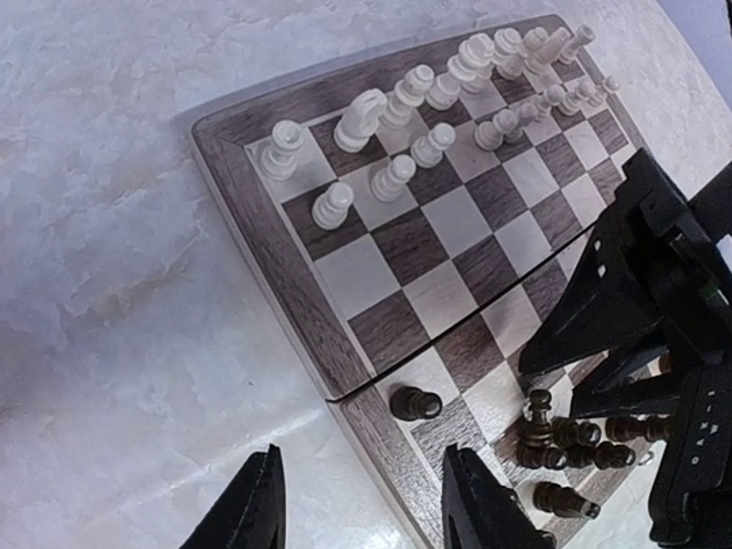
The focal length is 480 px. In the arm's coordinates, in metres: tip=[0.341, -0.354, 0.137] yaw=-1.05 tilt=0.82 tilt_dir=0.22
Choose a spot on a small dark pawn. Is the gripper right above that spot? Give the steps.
Small dark pawn: at (411, 403)
Going straight down, the gripper lands at: (278, 426)
Gap right in the picture ≈ 0.050 m
Gap up in the picture ≈ 0.012 m
Picture right, in the arm's axes = (cos(yaw), sin(yaw)) = (cos(-1.05), sin(-1.05)) = (0.498, -0.867)
Picture up, in the arm's axes = (-sin(yaw), cos(yaw)) = (0.867, 0.498)
Move = gap right × picture right + gap up × picture up = 0.050 × (0.498, -0.867) + 0.012 × (0.867, 0.498) = (0.035, -0.037) m
New position = tip + move = (0.341, -0.354) + (0.035, -0.037) = (0.376, -0.391) m
Length of the move = √(0.035² + (-0.037)²) = 0.051 m
Lined up (within 0.02 m)? 0.051 ≥ 0.02, so no
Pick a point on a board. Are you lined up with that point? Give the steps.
Board: at (365, 293)
Going straight down, the gripper lands at: (278, 426)
Gap right in the picture ≈ 0.035 m
Gap up in the picture ≈ 0.061 m
Picture right, in the arm's axes = (cos(yaw), sin(yaw)) = (cos(-1.05), sin(-1.05)) = (0.498, -0.867)
Picture up, in the arm's axes = (-sin(yaw), cos(yaw)) = (0.867, 0.498)
Move = gap right × picture right + gap up × picture up = 0.035 × (0.498, -0.867) + 0.061 × (0.867, 0.498) = (0.070, 0.000) m
New position = tip + move = (0.341, -0.354) + (0.070, 0.000) = (0.411, -0.354) m
Length of the move = √(0.070² + 0.000²) = 0.070 m
Lined up (within 0.02 m)? 0.070 ≥ 0.02, so no
